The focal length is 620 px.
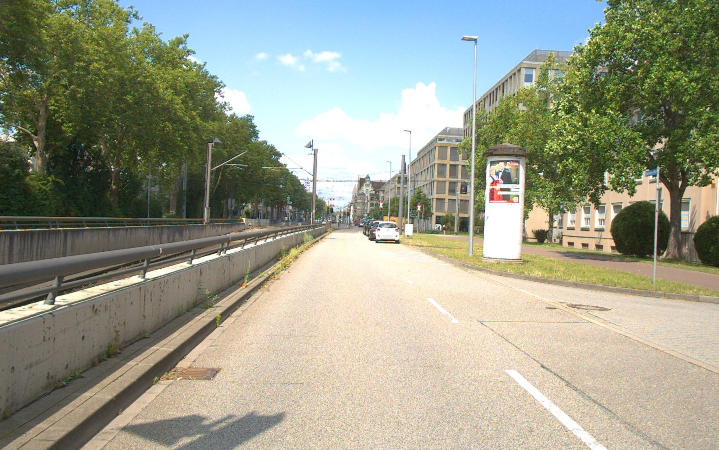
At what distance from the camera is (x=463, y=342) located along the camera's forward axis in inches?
331

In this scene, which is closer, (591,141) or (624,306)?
(624,306)

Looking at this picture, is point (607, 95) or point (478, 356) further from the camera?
point (607, 95)

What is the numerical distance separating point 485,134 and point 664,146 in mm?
40834

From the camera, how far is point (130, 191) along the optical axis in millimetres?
60671

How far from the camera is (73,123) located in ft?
137

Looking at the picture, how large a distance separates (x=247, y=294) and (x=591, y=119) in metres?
22.1

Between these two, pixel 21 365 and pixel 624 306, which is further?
pixel 624 306

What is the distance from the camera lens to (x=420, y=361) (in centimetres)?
725

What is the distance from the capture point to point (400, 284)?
16.0 m

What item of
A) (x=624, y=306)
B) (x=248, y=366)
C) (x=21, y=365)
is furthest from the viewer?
(x=624, y=306)

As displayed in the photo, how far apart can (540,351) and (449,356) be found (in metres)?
1.28

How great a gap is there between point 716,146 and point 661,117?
6.76m

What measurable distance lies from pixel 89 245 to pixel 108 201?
34407 mm

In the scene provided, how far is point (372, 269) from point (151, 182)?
2363 inches

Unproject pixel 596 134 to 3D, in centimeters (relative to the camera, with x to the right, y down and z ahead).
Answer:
(1090, -396, 2859)

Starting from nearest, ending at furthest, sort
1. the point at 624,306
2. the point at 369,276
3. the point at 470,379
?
1. the point at 470,379
2. the point at 624,306
3. the point at 369,276

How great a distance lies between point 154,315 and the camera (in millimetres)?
7453

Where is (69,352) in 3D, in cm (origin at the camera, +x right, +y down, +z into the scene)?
(-240, 101, 517)

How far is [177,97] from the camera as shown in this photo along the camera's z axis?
190 feet

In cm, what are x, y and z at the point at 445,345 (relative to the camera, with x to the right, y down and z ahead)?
(112, 151, 816)

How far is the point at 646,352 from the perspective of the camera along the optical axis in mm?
7965

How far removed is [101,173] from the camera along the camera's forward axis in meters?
52.4
